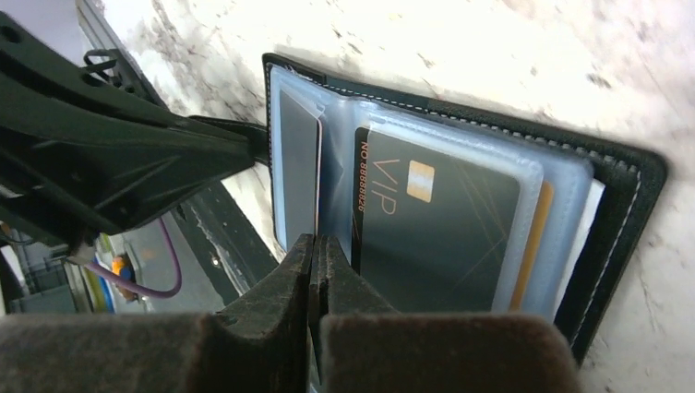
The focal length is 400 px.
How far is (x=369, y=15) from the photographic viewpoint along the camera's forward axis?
136mm

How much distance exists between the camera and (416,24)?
0.402 feet

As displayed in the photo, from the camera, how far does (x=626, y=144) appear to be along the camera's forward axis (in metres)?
0.089

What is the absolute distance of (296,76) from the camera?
6.41 inches

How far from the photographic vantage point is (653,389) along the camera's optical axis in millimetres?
98

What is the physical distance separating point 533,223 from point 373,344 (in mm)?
77

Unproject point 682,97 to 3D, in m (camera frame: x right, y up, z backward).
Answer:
(0.066, 0.020, -0.079)

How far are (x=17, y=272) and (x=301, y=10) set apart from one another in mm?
2517

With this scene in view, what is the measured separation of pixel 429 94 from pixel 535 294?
0.065 meters

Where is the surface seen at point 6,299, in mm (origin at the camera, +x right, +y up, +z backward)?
(-1663, -503, -1888)

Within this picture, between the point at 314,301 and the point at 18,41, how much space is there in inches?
6.70

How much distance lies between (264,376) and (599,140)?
86mm

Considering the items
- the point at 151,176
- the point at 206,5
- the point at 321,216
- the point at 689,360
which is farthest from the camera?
the point at 206,5

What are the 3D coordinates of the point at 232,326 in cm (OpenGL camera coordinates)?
(-2.0, -2.2, -6.8)

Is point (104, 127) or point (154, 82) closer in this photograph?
point (104, 127)

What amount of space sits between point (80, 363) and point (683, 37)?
106 millimetres

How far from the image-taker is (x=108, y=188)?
0.622 ft

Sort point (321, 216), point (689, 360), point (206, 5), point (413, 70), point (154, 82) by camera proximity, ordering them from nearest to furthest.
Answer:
1. point (689, 360)
2. point (413, 70)
3. point (321, 216)
4. point (206, 5)
5. point (154, 82)

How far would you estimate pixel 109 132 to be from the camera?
168mm

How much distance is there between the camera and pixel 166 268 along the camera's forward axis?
530 mm

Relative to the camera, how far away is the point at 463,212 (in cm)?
10.8

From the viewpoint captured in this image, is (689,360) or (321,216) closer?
(689,360)

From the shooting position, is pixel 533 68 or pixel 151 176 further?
pixel 151 176
